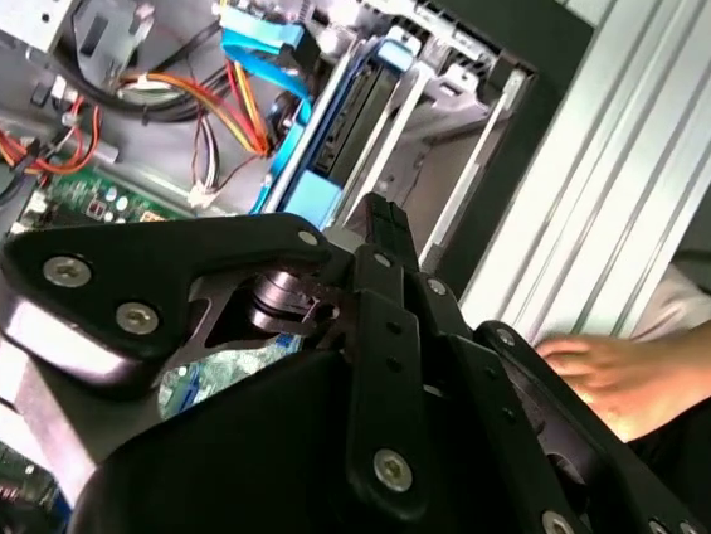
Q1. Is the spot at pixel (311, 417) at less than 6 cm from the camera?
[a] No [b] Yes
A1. [a] No

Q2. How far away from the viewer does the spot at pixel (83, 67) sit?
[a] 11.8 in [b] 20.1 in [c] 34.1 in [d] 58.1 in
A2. [a] 11.8 in

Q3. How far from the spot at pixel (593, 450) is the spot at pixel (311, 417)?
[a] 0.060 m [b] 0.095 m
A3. [a] 0.060 m

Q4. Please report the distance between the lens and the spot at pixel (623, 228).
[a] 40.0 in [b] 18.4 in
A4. [b] 18.4 in

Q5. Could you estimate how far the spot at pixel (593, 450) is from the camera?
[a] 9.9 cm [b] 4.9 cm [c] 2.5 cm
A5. [a] 9.9 cm

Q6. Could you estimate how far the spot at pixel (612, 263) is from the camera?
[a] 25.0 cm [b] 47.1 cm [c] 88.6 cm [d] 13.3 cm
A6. [b] 47.1 cm

